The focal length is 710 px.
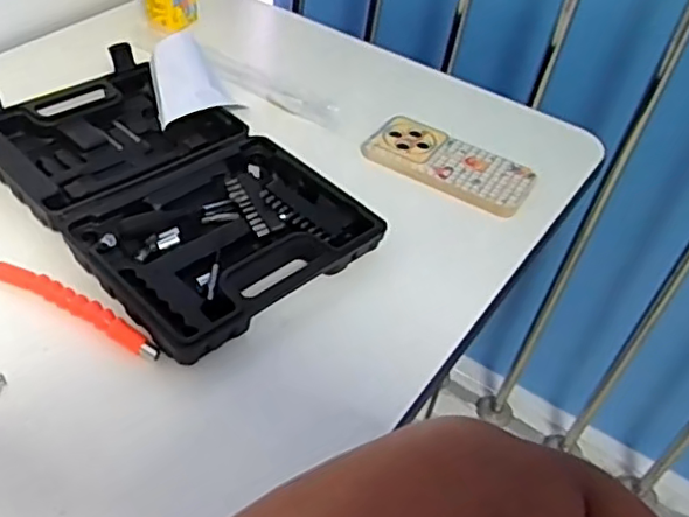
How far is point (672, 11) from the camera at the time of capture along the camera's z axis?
804 millimetres

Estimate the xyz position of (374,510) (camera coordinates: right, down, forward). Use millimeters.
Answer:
(8, 73, 206)

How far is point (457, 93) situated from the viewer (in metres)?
0.856

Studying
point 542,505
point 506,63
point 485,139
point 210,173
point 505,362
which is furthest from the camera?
point 505,362

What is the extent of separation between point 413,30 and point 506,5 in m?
0.186

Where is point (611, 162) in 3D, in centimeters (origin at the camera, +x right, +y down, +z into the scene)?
(33.5, -12.2, 92.4)

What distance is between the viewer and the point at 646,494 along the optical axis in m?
1.232

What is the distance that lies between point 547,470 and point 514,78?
0.761 m

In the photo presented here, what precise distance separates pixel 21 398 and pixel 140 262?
136mm

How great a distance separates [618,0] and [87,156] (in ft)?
2.095

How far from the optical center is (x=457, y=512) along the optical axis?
220 mm

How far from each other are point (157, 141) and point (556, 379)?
852mm

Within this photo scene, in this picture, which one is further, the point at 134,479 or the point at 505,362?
the point at 505,362

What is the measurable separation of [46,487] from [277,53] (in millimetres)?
783

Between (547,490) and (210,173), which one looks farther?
(210,173)

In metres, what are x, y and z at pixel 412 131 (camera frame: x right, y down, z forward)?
(0.068, -0.130, 0.723)

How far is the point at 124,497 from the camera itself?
419 mm

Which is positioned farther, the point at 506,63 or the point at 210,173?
the point at 506,63

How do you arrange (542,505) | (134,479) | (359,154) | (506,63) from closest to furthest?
(542,505), (134,479), (359,154), (506,63)

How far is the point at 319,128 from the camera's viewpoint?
733 mm

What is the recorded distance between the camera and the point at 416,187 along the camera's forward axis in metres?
0.665

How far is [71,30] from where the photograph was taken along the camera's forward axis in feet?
2.862

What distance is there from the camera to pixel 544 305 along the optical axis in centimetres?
114.4
